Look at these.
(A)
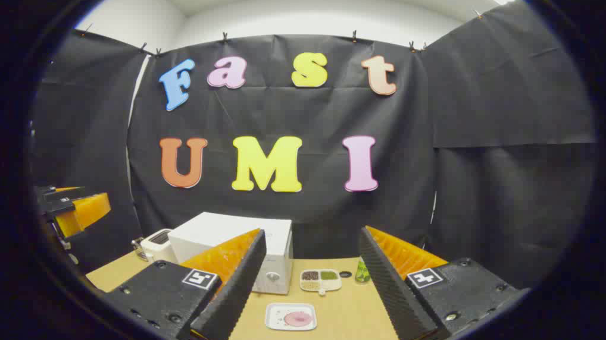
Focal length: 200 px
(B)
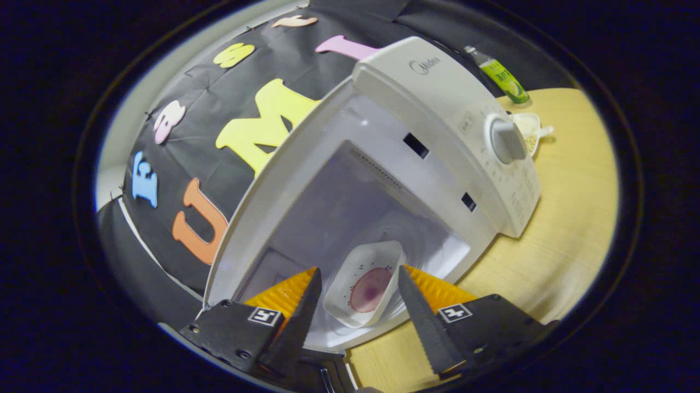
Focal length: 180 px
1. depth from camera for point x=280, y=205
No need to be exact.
109 mm.
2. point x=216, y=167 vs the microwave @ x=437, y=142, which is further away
Point x=216, y=167.
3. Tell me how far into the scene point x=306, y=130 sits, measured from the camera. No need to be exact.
97 mm.
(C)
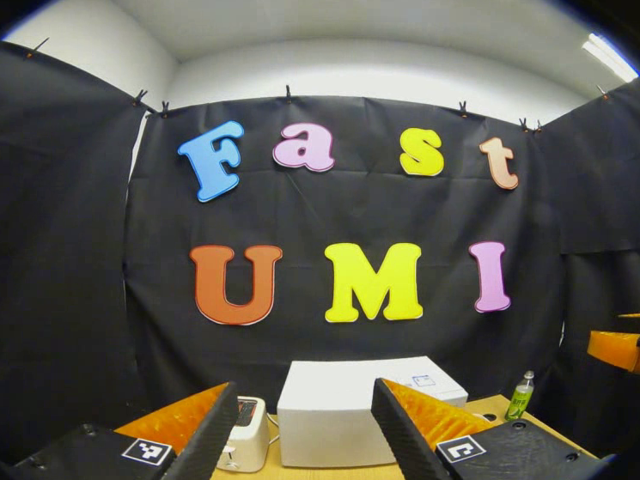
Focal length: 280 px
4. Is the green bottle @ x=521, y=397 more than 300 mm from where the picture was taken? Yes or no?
Yes.
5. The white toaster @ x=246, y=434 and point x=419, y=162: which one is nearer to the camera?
The white toaster @ x=246, y=434.
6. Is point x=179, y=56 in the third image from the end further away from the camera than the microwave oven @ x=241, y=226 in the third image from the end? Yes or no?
Yes.
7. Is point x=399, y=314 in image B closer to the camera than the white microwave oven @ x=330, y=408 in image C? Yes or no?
Yes.
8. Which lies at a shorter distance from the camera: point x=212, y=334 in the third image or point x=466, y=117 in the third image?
Point x=212, y=334 in the third image.
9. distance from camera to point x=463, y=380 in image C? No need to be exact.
859 mm.
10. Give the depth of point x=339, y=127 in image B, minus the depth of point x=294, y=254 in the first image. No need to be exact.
-853 mm.
